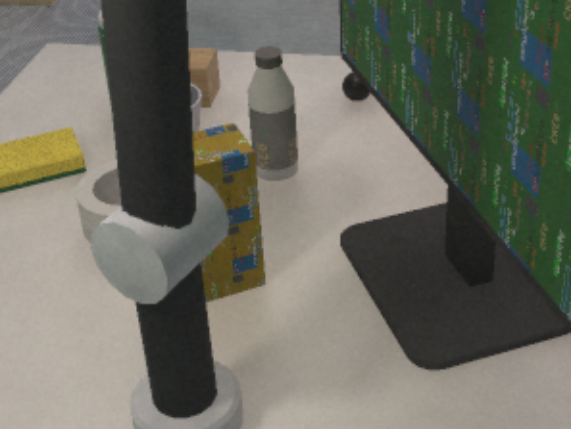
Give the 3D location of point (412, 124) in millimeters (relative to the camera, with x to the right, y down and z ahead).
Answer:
(127, -90, 953)

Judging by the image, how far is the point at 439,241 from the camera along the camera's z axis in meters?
0.994

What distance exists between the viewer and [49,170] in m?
1.134

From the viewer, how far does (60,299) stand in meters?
0.969

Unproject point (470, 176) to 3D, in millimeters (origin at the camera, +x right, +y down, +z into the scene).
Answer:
(163, -34, 847)

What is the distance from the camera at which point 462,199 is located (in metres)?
0.877

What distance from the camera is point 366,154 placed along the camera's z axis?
3.783 ft

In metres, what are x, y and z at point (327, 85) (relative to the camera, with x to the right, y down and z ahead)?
(0.058, -0.176, 1.299)

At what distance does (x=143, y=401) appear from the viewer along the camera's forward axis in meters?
0.806

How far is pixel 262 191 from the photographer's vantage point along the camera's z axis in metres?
1.102

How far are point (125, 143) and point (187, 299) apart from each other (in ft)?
0.469

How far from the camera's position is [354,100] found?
4.105 ft

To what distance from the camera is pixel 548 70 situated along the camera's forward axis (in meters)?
0.672
